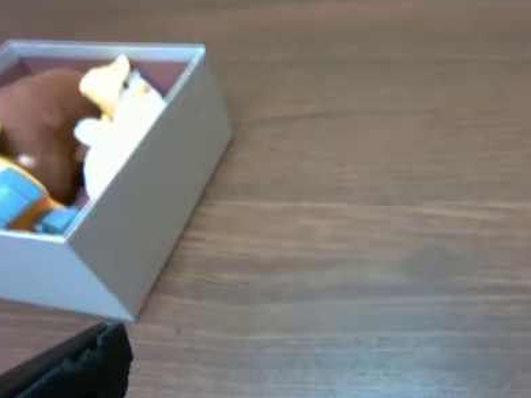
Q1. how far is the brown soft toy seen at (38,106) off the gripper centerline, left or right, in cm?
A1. About 22.7 cm left.

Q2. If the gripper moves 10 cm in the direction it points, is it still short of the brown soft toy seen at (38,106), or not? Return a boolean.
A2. true

